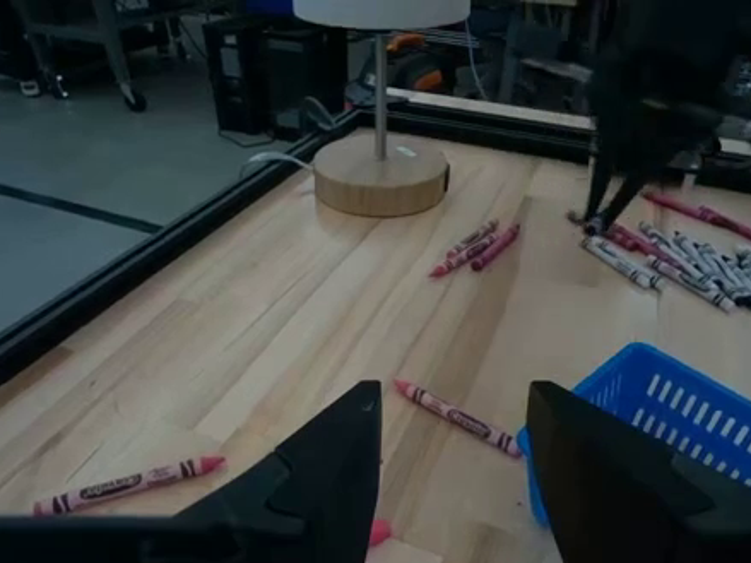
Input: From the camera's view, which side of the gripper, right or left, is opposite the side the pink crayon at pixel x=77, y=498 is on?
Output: right
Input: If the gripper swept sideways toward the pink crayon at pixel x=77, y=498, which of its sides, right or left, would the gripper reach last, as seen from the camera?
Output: left
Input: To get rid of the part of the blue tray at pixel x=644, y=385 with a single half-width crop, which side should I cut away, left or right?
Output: right
